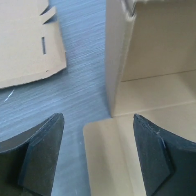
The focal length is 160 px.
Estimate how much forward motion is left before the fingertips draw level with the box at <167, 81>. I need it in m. 0.115 meters
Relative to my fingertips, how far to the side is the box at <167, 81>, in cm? right by 11.6 centimeters
